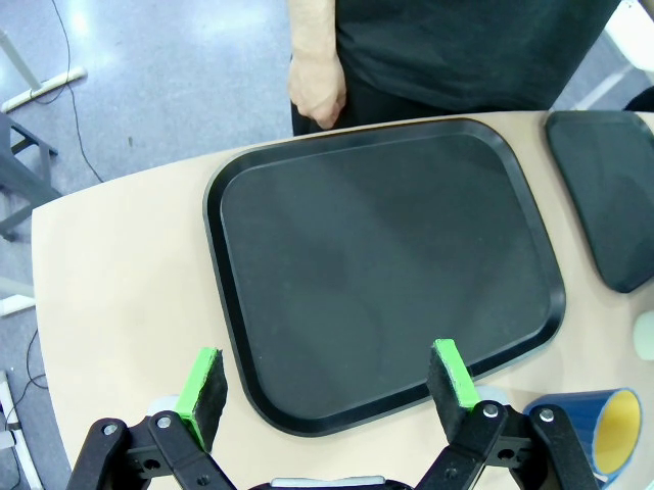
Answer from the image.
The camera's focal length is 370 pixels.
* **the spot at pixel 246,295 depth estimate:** 317 millimeters
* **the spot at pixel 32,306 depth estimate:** 1073 millimeters
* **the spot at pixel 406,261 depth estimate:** 345 millimeters
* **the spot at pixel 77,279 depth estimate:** 299 millimeters
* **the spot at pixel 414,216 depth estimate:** 359 millimeters
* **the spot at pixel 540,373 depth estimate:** 339 millimeters
